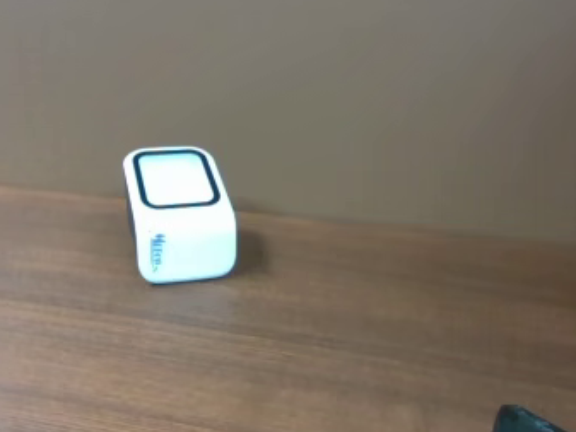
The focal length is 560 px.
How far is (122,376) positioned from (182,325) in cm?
7.3

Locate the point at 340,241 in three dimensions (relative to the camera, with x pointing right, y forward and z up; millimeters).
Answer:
(54, 592, -27)

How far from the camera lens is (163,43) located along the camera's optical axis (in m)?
0.573

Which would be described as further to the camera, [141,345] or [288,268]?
[288,268]

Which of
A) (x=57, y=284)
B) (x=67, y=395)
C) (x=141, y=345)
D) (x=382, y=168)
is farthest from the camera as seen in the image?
(x=382, y=168)

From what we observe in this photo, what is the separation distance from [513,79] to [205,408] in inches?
16.91

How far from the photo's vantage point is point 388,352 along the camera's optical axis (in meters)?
0.428

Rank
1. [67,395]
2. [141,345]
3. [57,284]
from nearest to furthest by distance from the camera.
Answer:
[67,395]
[141,345]
[57,284]

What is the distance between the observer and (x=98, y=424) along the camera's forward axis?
329mm

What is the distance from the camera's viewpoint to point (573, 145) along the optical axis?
591mm

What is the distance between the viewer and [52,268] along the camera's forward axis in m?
0.491

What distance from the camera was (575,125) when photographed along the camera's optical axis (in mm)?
583

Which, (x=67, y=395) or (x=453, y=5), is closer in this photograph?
(x=67, y=395)

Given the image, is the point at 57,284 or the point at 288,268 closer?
the point at 57,284

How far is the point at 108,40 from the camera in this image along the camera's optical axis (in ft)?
1.883

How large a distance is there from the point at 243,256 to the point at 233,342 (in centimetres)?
13.8

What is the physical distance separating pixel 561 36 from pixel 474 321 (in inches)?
11.06

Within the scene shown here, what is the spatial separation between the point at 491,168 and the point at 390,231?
121 mm

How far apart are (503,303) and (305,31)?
1.034ft

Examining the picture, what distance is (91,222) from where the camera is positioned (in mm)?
583

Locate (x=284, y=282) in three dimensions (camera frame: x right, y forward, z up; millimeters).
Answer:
(-4, 509, -61)

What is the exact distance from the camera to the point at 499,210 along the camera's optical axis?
626 millimetres

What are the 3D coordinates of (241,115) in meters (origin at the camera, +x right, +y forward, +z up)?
(-0.051, 0.600, 0.108)
